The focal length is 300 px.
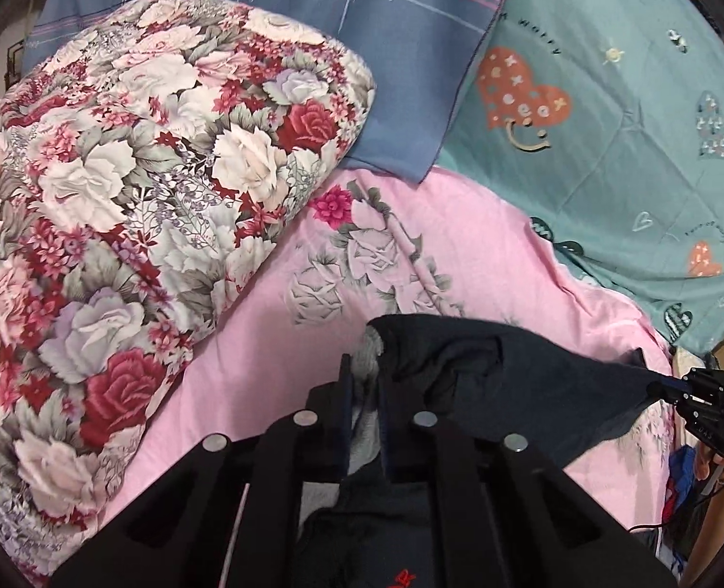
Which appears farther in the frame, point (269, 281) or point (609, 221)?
point (609, 221)

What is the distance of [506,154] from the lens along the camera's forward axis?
0.410 meters

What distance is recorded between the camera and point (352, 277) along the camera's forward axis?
1.004 ft

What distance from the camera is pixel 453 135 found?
43.8cm

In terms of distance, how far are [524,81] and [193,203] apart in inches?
17.75

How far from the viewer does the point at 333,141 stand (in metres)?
0.283

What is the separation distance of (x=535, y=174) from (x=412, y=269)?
0.302 metres

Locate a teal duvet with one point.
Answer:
[602, 150]

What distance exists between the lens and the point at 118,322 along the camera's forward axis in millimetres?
129

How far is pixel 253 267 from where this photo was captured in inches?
9.50

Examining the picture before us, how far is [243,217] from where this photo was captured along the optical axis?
213mm

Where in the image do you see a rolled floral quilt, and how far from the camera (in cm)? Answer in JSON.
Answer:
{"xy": [123, 197], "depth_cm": 14.0}

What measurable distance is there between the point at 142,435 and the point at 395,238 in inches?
13.09

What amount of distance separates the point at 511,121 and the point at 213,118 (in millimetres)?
417

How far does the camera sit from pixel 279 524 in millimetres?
44

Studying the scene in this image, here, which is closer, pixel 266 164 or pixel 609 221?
pixel 266 164

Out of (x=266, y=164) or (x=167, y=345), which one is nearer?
(x=167, y=345)

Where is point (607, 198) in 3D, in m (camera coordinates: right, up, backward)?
(0.433, 0.165, -0.363)

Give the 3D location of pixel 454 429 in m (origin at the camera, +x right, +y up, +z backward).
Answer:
(0.026, -0.038, -0.074)
